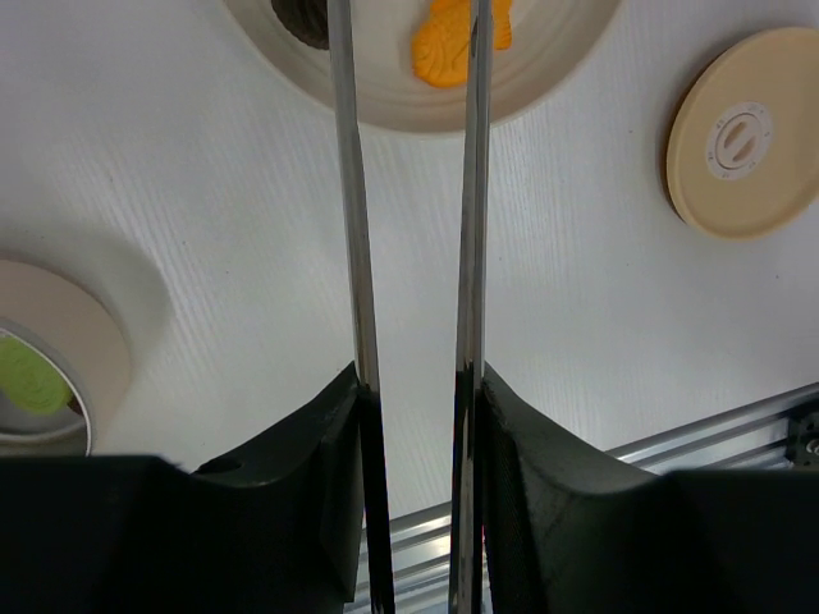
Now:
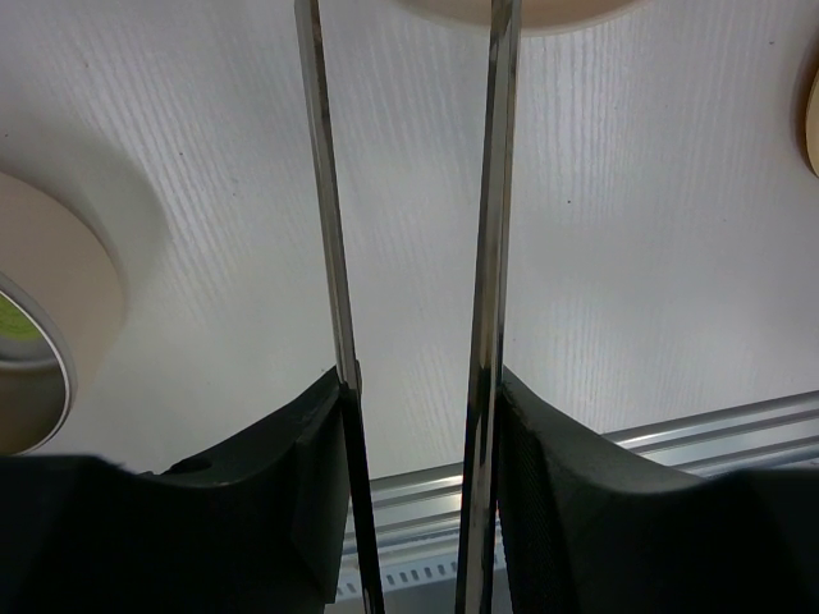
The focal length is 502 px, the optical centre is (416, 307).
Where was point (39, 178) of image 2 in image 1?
[66, 270]
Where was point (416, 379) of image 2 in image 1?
[391, 425]
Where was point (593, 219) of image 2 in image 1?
[522, 271]
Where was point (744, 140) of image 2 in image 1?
[628, 201]
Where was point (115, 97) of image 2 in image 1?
[133, 203]
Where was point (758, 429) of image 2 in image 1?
[701, 447]
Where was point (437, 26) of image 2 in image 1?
[381, 135]
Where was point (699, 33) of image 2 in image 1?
[576, 127]
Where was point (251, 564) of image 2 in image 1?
on the gripper
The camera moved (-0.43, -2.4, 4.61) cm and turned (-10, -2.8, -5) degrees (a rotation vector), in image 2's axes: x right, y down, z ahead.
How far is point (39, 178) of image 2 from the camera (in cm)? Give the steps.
Match in image 1: (66, 270)
Lens distortion: small
Without the rotation = (66, 270) rotated by (10, 2.8, 5) degrees = (99, 153)
Disparity in x = 99 - 39 = 60 px
Pixels from centre = 99 - 416 = -317 px
Depth = (focal length * move right - pixels from centre * move ahead) / disparity = (502 * (-0.43) - (-317) * 4.61) / 60 = (-215.86 - (-1461.37)) / 60 = 1245.51 / 60 = 20.8 cm
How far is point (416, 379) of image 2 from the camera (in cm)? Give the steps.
Match in image 1: (391, 425)
Lens distortion: small
Without the rotation = (391, 425) rotated by (10, 2.8, 5) degrees = (410, 334)
Disparity in y = 334 - 379 = -45 px
Pixels from centre = 334 - 307 = 27 px
Depth = (focal length * move down - pixels from centre * move ahead) / disparity = (502 * (-2.4) - 27 * 4.61) / (-45) = (-1204.8 - 124.47) / (-45) = -1329.27 / (-45) = 29.5 cm
